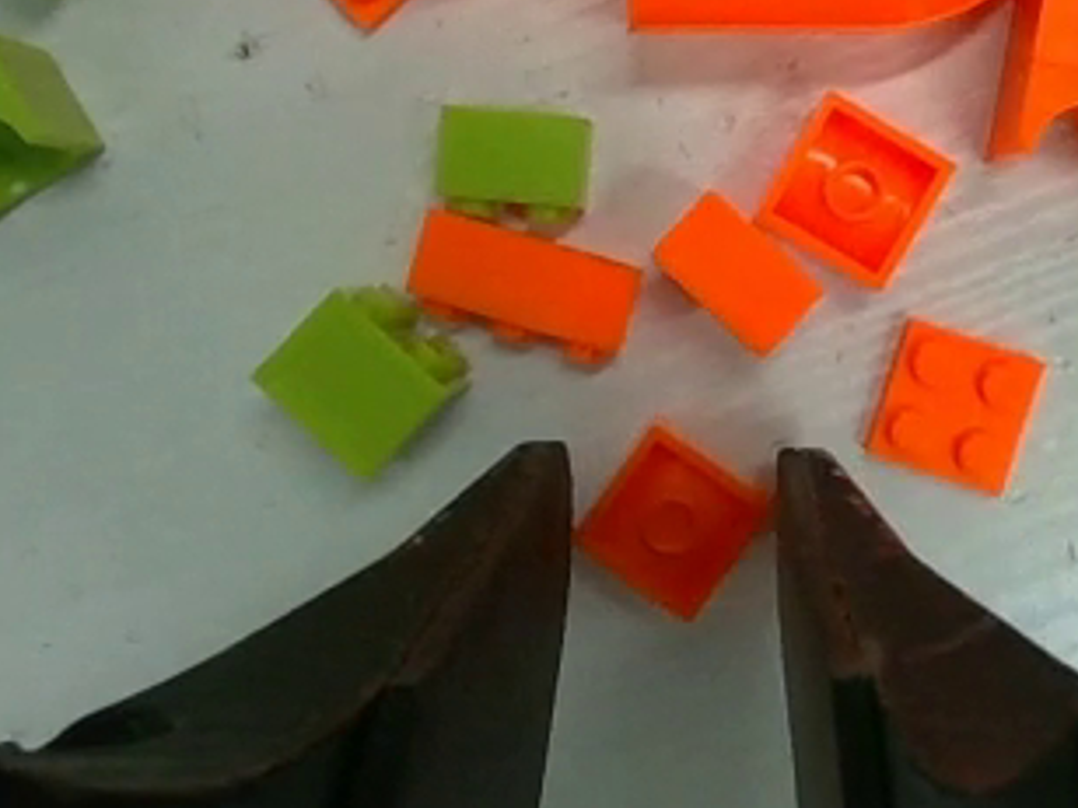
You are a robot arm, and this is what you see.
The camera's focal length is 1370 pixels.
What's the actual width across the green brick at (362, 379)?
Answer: 1.7 cm
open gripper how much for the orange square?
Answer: 1.7 cm
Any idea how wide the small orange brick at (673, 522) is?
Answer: 1.6 cm
